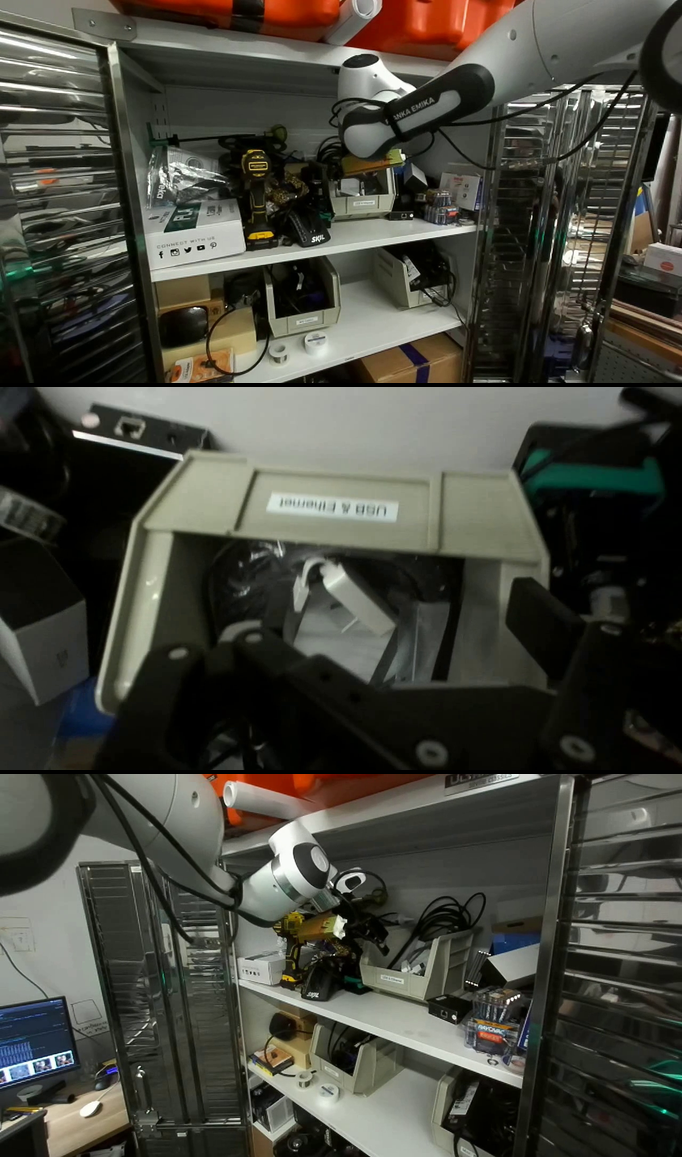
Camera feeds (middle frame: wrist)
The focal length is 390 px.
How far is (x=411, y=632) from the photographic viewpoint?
0.26m

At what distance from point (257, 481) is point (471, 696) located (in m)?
0.16

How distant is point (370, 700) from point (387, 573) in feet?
0.54

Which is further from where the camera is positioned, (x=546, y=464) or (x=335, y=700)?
(x=546, y=464)

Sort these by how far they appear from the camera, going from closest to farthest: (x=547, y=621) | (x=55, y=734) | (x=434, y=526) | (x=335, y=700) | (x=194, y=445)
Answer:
(x=335, y=700) < (x=547, y=621) < (x=434, y=526) < (x=194, y=445) < (x=55, y=734)

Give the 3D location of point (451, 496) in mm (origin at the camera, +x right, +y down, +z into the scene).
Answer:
(56, -43, 199)

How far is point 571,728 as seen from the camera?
71mm

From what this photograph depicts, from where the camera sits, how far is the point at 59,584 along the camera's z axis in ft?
0.89

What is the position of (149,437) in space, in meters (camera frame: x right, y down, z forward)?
(-0.118, -0.087, 0.240)

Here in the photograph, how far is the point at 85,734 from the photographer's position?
384 millimetres

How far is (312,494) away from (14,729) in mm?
398

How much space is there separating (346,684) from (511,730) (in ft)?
0.12

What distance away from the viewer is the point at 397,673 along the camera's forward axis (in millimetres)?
272

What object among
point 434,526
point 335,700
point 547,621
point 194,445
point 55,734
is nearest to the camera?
point 335,700

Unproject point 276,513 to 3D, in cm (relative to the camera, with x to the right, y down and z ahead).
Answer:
(-3.3, -3.4, 19.8)

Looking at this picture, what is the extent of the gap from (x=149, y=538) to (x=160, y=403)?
3.72 inches

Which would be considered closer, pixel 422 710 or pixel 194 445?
pixel 422 710

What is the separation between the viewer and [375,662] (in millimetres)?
273

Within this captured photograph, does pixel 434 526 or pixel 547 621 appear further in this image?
pixel 434 526

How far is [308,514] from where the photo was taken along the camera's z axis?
0.20m

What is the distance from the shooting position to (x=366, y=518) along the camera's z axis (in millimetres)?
194

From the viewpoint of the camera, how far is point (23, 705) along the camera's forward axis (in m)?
0.38

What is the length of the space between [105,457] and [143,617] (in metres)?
0.11
